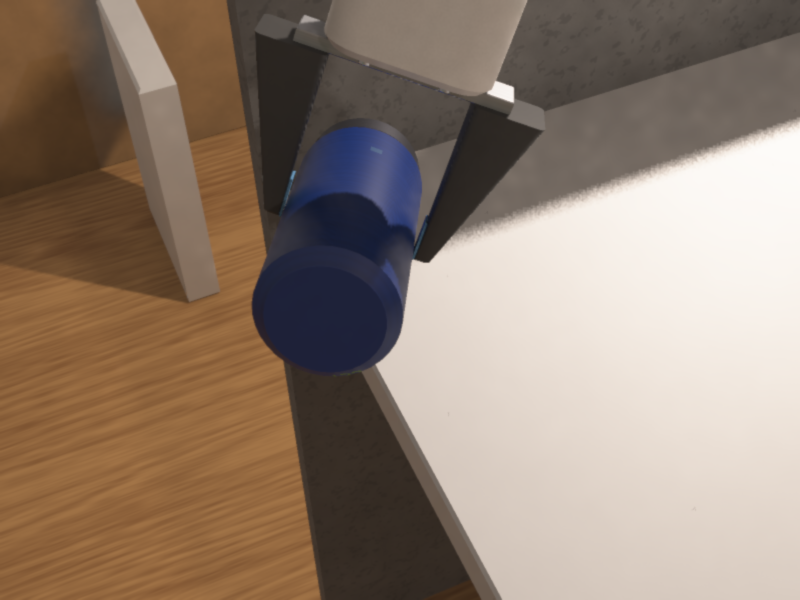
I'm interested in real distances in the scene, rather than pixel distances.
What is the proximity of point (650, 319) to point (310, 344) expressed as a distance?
0.252m

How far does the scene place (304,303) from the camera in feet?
1.481

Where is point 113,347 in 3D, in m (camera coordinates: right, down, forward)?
(-0.365, 0.061, 1.453)

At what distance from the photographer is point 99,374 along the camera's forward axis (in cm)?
142.5

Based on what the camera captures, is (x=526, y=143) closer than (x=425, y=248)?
Yes

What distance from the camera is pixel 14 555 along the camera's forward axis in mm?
1262

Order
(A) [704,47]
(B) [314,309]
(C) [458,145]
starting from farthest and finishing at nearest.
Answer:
(A) [704,47] > (C) [458,145] > (B) [314,309]

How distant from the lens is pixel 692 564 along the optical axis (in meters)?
0.541

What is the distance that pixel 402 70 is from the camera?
0.451m

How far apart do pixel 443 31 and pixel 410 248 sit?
9.9 cm

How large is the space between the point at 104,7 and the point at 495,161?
98.1 centimetres

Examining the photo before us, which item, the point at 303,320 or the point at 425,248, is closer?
the point at 303,320

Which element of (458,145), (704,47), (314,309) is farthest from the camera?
(704,47)

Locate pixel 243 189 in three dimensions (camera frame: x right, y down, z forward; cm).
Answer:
(-22.5, -15.9, 164.0)

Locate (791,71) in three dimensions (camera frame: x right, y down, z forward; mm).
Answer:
(269, -157, 783)

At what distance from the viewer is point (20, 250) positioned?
156.9 centimetres

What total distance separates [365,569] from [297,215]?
2.313ft

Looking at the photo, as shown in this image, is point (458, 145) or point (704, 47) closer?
point (458, 145)

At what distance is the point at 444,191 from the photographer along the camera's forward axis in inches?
19.44

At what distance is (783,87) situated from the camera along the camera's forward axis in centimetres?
77.2

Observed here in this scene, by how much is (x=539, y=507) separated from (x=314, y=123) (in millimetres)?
270

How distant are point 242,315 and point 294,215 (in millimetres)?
1019

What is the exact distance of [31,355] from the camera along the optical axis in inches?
56.97
